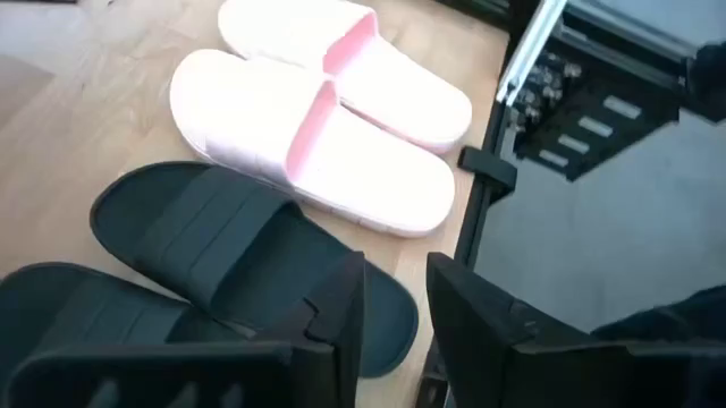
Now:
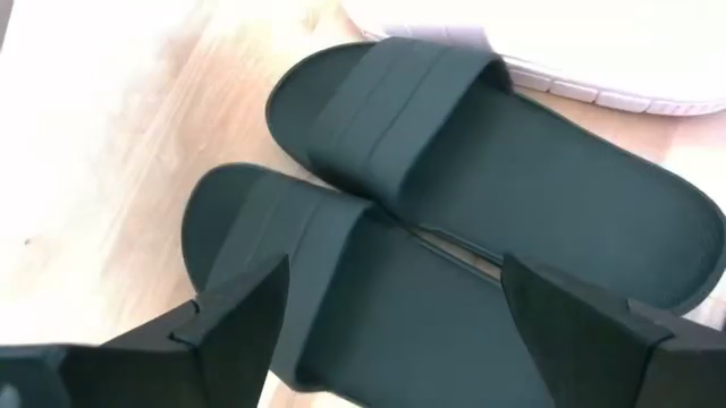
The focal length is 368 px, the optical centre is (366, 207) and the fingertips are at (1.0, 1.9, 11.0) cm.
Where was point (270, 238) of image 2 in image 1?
[93, 339]
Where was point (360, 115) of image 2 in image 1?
[184, 234]
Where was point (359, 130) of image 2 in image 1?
[182, 247]
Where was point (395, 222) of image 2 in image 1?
[208, 318]
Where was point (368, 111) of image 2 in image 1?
[191, 232]
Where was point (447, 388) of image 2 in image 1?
out of view
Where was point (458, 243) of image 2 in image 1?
[256, 330]
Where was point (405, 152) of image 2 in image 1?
[219, 269]
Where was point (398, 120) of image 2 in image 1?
[215, 242]
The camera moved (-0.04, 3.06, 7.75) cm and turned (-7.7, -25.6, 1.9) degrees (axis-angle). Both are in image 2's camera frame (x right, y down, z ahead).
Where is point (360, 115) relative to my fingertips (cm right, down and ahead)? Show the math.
Match in image 1: (184, 234)
Lens distortion: small
Corrected for the turn = (184, 234) rotated by (7.7, 25.6, -1.9) degrees = (362, 186)
Shift in y = 186 - 115 = 71 px
Pixels from centre = 186 - 207 = -21 px
Depth = (focal length * move down - pixels from centre * move ahead) / shift = (368 * 3.06 - (-21) * 7.75) / 71 = (1126.08 - (-162.75)) / 71 = 1288.83 / 71 = 18.2 cm
Right of the camera = (x - centre x) * depth / focal length = (360 - 366) * 18.2 / 368 = -0.3 cm
Down from the camera = (y - centre y) * depth / focal length = (115 - 207) * 18.2 / 368 = -4.5 cm
From the fingertips = (right, down, depth) - fingertips = (-0.3, -4.5, 18.2) - (1.0, 1.9, 11.0) = (-1.3, -6.4, 7.2) cm
Would closing now pinch that exact spot? no
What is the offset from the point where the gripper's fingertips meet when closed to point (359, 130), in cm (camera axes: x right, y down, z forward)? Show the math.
Match in image 1: (182, 247)
Lens distortion: small
Corrected for the turn = (182, 247) rotated by (7.7, 25.6, -1.9) degrees = (361, 198)
Shift in y = 198 - 130 = 68 px
Pixels from centre = 198 - 207 = -9 px
Depth = (focal length * move down - pixels from centre * move ahead) / shift = (368 * 3.06 - (-9) * 7.75) / 68 = (1126.08 - (-69.75)) / 68 = 1195.83 / 68 = 17.6 cm
Right of the camera = (x - centre x) * depth / focal length = (359 - 366) * 17.6 / 368 = -0.3 cm
Down from the camera = (y - centre y) * depth / focal length = (130 - 207) * 17.6 / 368 = -3.7 cm
From the fingertips = (right, down, depth) - fingertips = (-0.3, -3.7, 17.6) - (1.0, 1.9, 11.0) = (-1.3, -5.6, 6.6) cm
Would closing now pinch that exact spot? no
